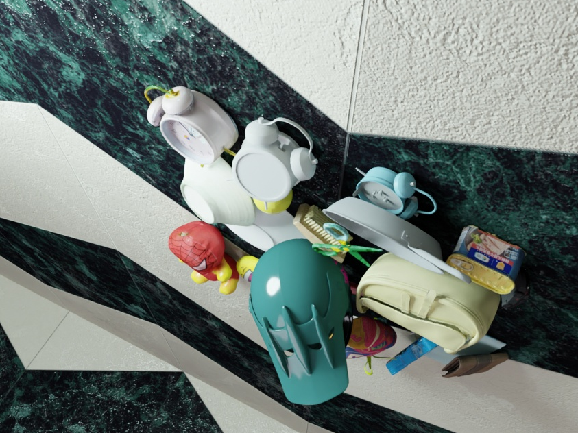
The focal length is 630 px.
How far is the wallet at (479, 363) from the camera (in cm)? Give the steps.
Edges: (442, 369), (507, 359)
Real size across the line of sight ≈ 12.9 cm
Apparent size = sqrt((507 - 442)^2 + (369 - 359)^2) = 66 px
Depth = focal length * real size / apparent size = 630 * 12.9 / 66 = 123.1 cm
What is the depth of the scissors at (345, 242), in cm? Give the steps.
Edges: (324, 222), (379, 252)
Real size across the line of sight ≈ 10.2 cm
Apparent size = sqrt((379 - 324)^2 + (252 - 222)^2) = 63 px
Depth = focal length * real size / apparent size = 630 * 10.2 / 63 = 102.0 cm
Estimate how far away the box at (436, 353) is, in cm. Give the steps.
Edges: (387, 361), (506, 358)
Real size across the line of sight ≈ 23.8 cm
Apparent size = sqrt((506 - 387)^2 + (361 - 358)^2) = 119 px
Depth = focal length * real size / apparent size = 630 * 23.8 / 119 = 126.0 cm
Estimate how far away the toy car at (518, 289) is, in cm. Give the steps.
Edges: (526, 274), (501, 307)
Real size across the line of sight ≈ 6.3 cm
Apparent size = sqrt((526 - 501)^2 + (307 - 274)^2) = 41 px
Depth = focal length * real size / apparent size = 630 * 6.3 / 41 = 96.8 cm
